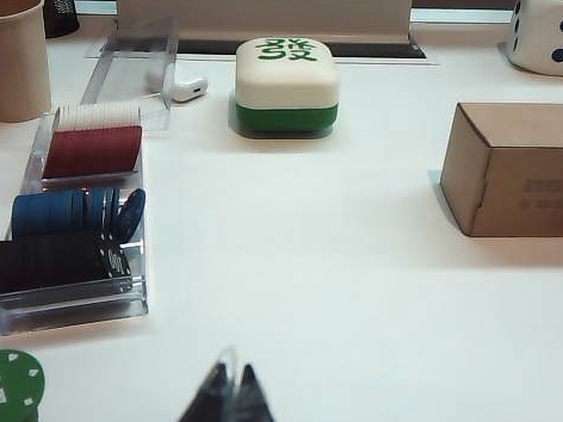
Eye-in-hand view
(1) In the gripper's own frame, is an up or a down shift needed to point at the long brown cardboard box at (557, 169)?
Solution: down
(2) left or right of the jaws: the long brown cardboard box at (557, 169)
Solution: right
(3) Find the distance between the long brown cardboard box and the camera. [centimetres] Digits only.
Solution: 33.0
